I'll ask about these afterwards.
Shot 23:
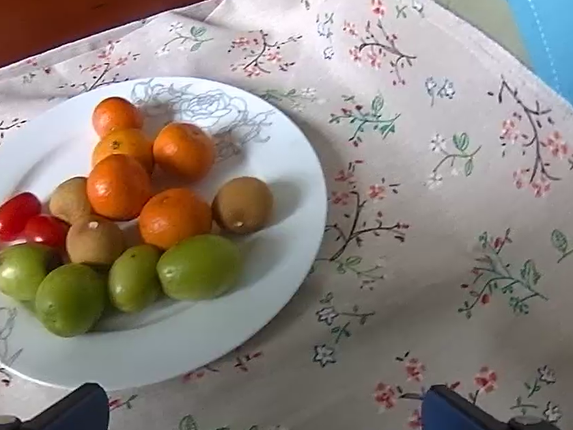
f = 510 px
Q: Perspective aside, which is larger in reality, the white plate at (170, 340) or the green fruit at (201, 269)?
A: the white plate
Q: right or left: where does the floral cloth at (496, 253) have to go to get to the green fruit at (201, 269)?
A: left
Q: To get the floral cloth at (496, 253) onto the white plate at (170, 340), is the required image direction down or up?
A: down
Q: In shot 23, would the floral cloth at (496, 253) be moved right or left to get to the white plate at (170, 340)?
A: left
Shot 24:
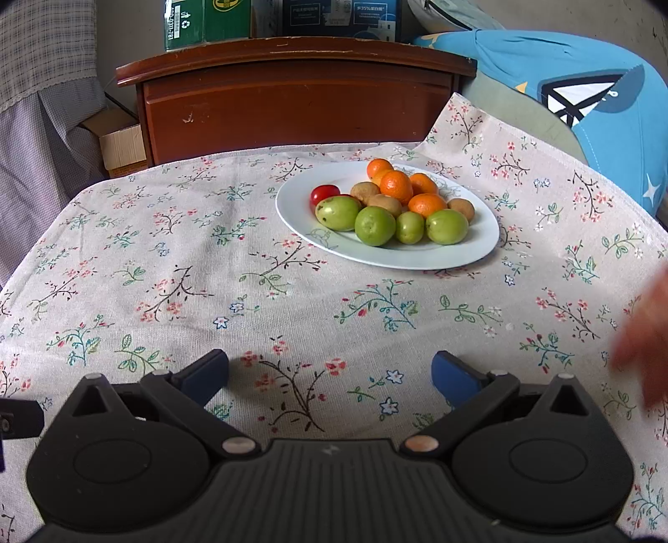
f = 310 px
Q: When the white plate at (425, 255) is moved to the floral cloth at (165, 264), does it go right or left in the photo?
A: left
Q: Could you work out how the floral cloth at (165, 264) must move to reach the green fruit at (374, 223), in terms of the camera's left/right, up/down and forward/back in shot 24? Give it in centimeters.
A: right 15.9cm, up 2.8cm, back 0.6cm
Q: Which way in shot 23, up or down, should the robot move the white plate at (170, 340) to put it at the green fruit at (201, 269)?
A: up
